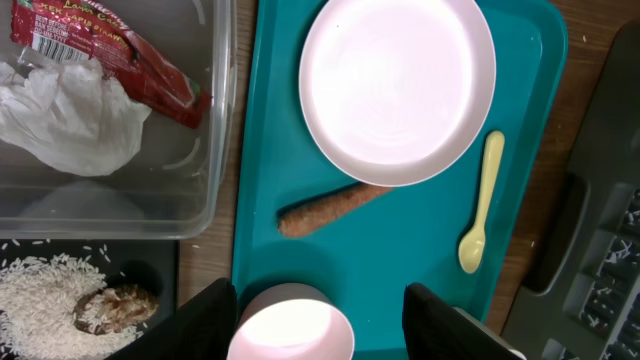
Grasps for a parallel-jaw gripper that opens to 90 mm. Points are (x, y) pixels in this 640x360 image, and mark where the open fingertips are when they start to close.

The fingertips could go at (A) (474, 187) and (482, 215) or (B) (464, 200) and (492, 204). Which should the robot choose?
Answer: B

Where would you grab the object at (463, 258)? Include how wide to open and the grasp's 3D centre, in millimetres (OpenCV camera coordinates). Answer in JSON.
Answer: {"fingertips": [[465, 204], [491, 203]], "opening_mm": 35, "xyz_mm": [175, 26, 358]}

